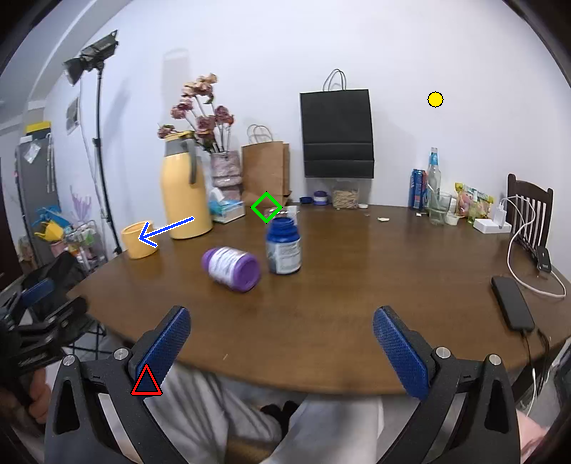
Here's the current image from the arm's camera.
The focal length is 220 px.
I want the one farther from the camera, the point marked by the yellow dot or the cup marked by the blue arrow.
the point marked by the yellow dot
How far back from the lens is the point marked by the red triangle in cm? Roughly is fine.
6 centimeters
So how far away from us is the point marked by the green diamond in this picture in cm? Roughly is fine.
85 centimeters
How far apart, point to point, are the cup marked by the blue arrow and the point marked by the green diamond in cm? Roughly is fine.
50 centimeters
